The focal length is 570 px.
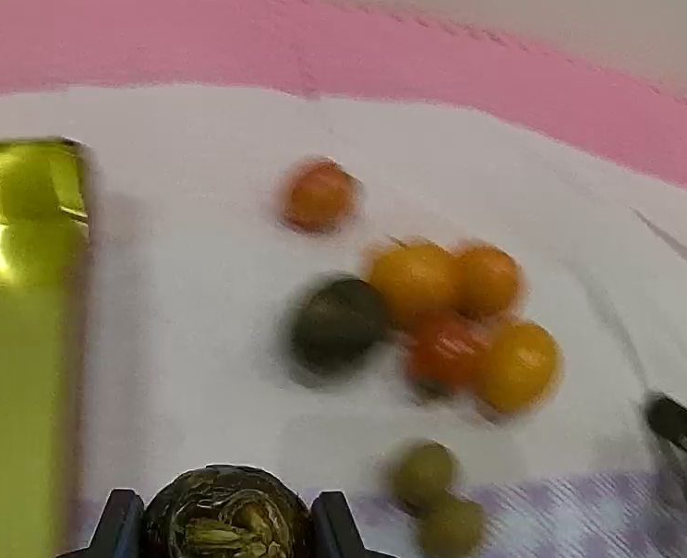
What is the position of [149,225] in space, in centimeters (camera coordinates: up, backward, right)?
(2.6, -25.2, -8.8)

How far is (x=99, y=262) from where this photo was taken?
23.3 cm

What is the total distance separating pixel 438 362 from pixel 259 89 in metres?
0.213

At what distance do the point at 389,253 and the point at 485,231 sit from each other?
97 millimetres

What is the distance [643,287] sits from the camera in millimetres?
322

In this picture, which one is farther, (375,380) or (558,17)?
(558,17)

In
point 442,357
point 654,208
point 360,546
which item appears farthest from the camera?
point 654,208

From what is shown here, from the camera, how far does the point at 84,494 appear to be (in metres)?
0.171

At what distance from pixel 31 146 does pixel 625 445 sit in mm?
298

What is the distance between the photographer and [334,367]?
210 mm

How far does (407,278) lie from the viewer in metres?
0.227

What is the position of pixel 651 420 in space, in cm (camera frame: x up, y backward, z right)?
(-6.4, -25.6, 16.1)

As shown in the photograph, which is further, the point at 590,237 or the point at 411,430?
the point at 590,237

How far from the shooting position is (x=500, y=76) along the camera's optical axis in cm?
44.2

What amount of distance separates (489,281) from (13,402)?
199 millimetres

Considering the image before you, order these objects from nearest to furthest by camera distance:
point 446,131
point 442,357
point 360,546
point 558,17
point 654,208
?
point 360,546
point 442,357
point 446,131
point 654,208
point 558,17

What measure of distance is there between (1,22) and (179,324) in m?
0.314

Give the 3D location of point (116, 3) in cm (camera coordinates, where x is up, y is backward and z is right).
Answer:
(22.1, -38.3, -16.2)

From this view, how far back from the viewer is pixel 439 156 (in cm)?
34.0

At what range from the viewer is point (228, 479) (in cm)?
11.0

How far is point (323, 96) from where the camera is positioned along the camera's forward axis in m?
0.353

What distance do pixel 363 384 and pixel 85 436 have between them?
0.111m

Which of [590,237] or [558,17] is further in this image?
[558,17]
